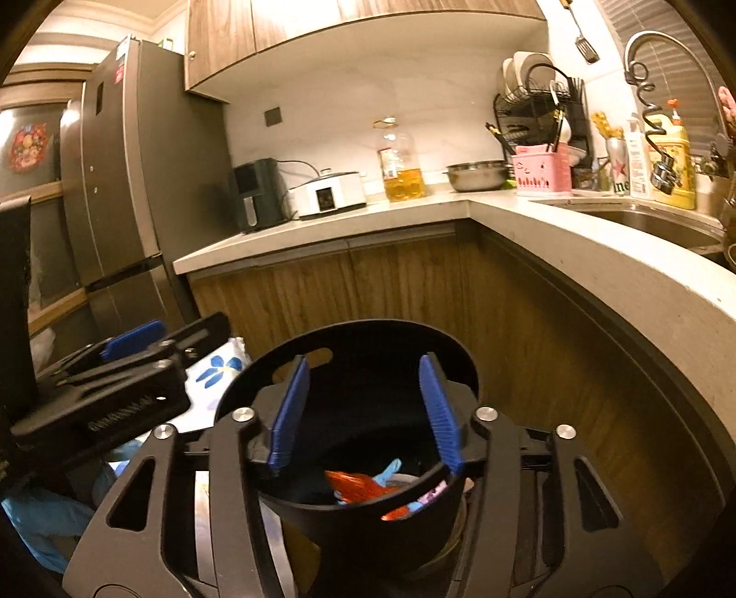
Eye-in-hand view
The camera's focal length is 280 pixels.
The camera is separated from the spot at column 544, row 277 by 13.3in.
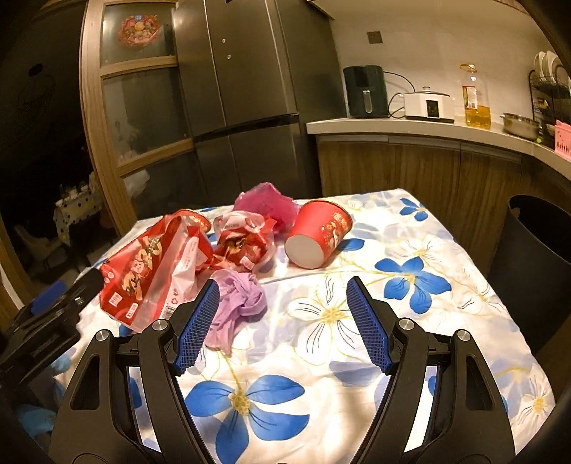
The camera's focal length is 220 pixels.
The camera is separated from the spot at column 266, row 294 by 9.4in.
